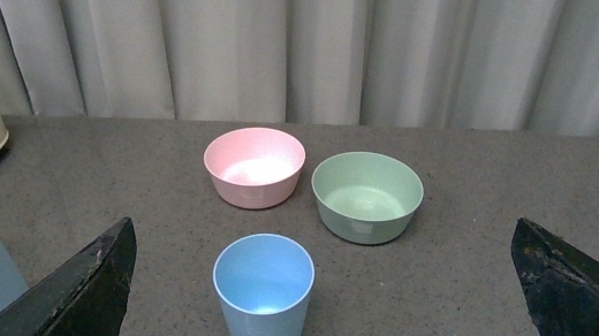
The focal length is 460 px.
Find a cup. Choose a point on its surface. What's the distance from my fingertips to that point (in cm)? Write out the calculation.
Where the fingertips would meet: at (313, 230), depth ≈ 10.0 cm
Cup: at (265, 270), depth ≈ 39.9 cm
Ahead = object depth - fingertip depth = 39.9 - 10.0 = 29.9 cm
Right of the fingertips ≈ -1.8 cm
Down from the fingertips ≈ 10.2 cm
Total distance = √(ahead² + right² + down²) = √(29.9² + (-1.8)² + 10.2²) = 31.6 cm
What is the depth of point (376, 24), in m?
0.654
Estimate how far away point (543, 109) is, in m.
0.713
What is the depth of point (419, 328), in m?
0.398
